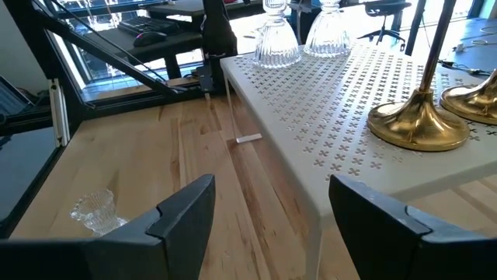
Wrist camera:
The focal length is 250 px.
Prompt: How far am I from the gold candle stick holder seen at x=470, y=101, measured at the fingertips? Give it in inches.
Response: Roughly 7.9 inches

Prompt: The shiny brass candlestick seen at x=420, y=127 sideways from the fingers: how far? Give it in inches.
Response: 4.2 inches to the right

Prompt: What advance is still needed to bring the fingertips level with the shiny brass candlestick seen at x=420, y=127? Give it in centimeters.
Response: Roughly 7.3 centimeters

